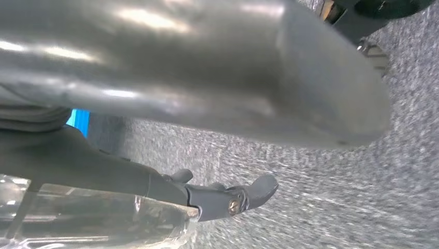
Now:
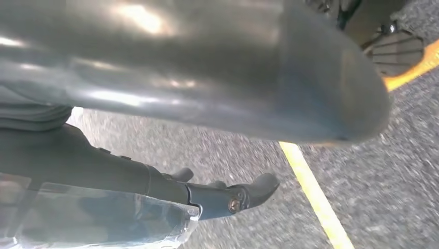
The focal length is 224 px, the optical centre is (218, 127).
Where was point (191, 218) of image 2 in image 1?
[191, 219]
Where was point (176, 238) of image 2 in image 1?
[175, 240]
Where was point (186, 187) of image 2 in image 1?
[186, 188]
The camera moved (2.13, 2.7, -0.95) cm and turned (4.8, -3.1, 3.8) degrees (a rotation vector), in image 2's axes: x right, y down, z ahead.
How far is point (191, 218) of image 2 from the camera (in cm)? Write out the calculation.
Match in image 1: (191, 219)
Lens distortion: small
Corrected for the turn = (191, 219) rotated by (-4.8, 3.1, -3.8) degrees = (209, 243)
Shift in y = 243 − 218 = 25 px
Pixels from centre = 243 − 127 = 116 px
Depth = (focal length × move down − pixels from centre × move ahead) / shift = (224 × 2.7 − 116 × (-0.95)) / 25 = (604.8 − (-110.2)) / 25 = 715 / 25 = 28.6 cm
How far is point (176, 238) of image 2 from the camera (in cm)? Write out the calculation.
Match in image 1: (175, 240)
Lens distortion: small
Corrected for the turn = (175, 240) rotated by (-4.8, 3.1, -3.8) degrees = (194, 266)
Shift in y = 266 − 238 = 28 px
Pixels from centre = 266 − 127 = 139 px
Depth = (focal length × move down − pixels from centre × move ahead) / shift = (224 × 2.7 − 139 × (-0.95)) / 28 = (604.8 − (-132.05)) / 28 = 736.85 / 28 = 26.3 cm
